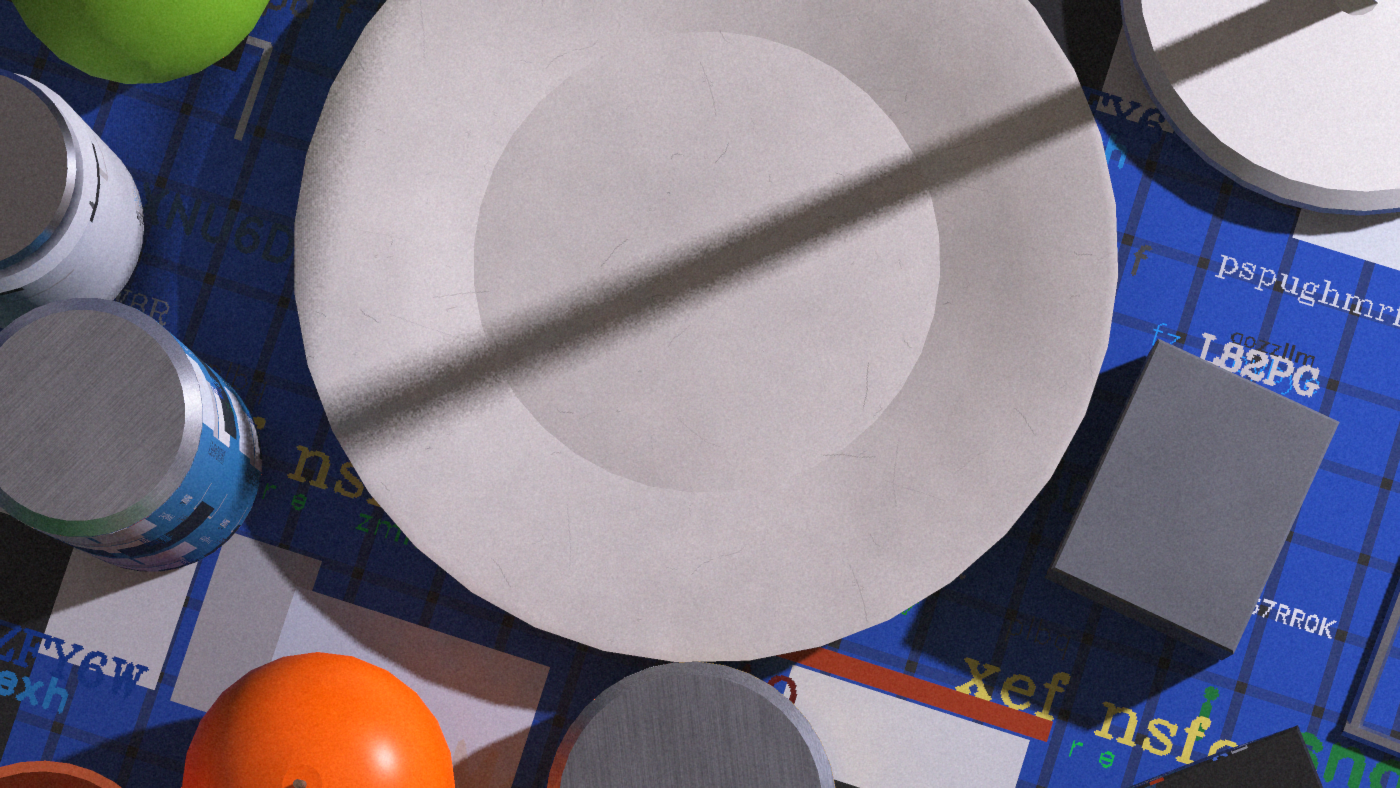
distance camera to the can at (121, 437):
103.5 cm
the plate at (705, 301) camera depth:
115.5 cm
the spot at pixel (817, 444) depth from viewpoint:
114.8 cm
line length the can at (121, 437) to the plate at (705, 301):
20.3 cm
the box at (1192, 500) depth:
111.3 cm
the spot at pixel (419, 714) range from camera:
109.6 cm
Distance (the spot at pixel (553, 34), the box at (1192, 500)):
24.1 cm
